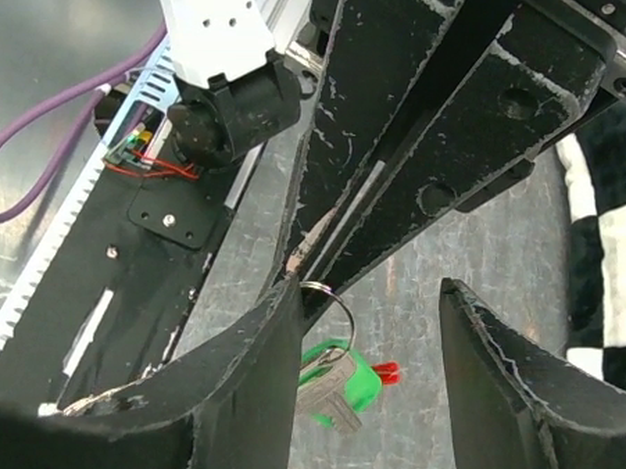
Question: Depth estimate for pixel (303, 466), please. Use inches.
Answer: 20.4 in.

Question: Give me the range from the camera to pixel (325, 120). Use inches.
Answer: 5.4 in.

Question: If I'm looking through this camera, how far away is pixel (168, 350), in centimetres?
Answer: 51.4 cm.

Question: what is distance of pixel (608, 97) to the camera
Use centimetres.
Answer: 12.9 cm.

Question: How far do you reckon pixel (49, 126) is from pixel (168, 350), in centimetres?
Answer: 21.6 cm.

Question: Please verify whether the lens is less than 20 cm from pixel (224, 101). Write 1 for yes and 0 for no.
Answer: 0

